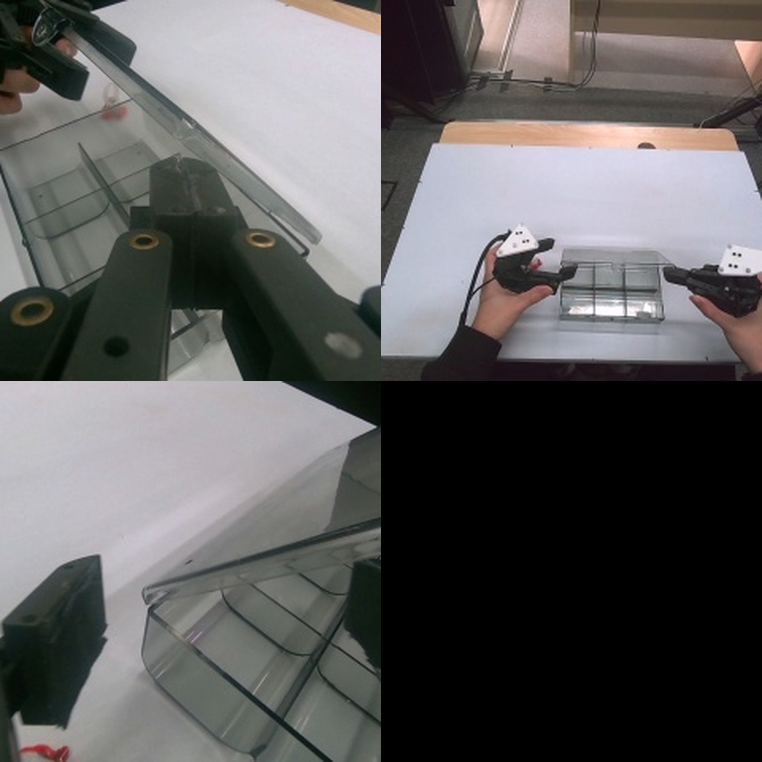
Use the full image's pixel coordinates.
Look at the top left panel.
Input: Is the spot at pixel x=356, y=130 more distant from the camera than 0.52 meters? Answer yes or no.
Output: No.
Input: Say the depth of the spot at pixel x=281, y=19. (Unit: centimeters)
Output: 47.7 centimeters.
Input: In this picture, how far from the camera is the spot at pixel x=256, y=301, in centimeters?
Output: 6.3 centimeters.
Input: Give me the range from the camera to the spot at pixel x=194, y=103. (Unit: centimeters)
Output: 34.5 centimeters.
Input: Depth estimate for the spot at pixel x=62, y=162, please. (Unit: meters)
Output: 0.282 meters.
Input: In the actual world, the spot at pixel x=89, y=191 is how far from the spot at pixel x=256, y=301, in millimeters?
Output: 218 millimeters.
